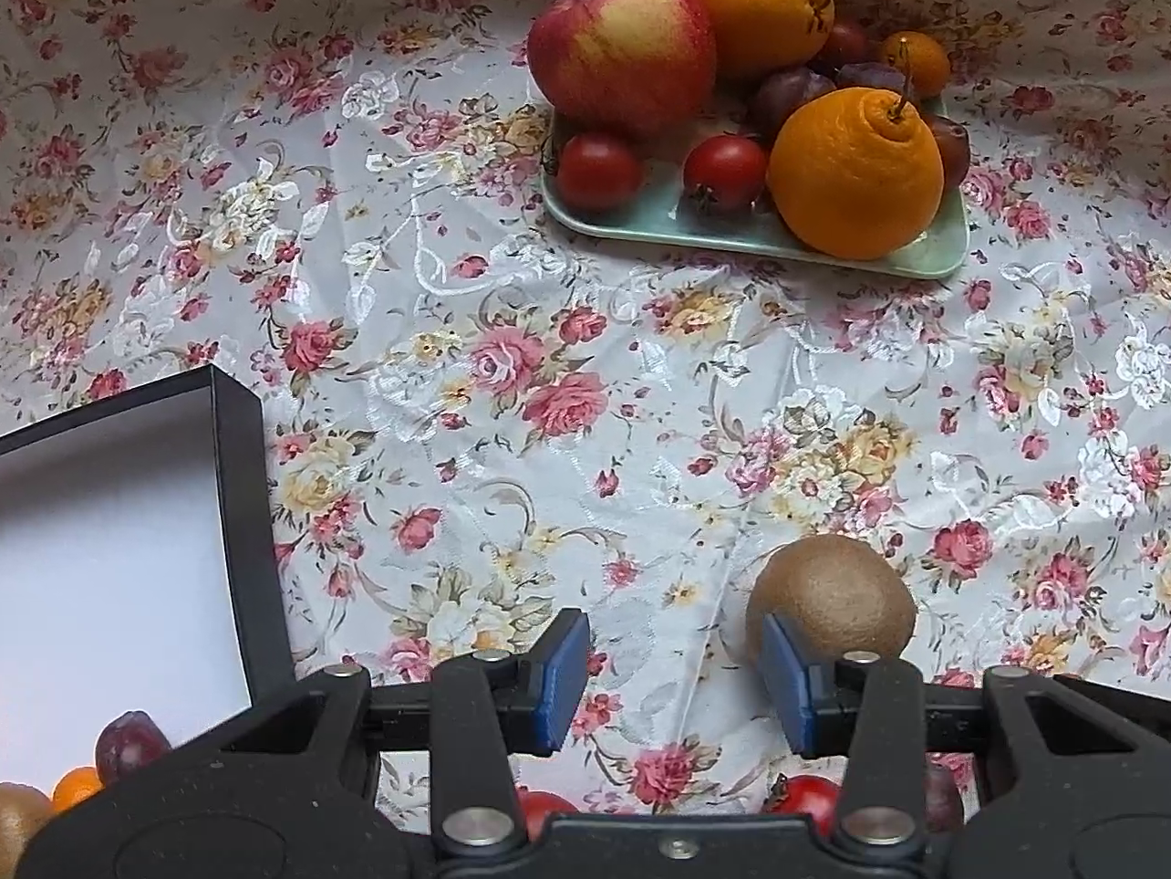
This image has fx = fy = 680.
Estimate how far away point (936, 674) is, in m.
0.232
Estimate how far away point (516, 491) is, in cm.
23.2
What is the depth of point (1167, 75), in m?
0.254
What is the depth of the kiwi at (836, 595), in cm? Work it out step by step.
Real size: about 5.0 cm
Edges: (751, 594), (911, 596)
Size in pixels = sqrt((911 - 751)^2 + (596 - 594)^2) = 160 px
Depth = focal length * real size / size in pixels = 680 * 5.0 / 160 = 21.2 cm
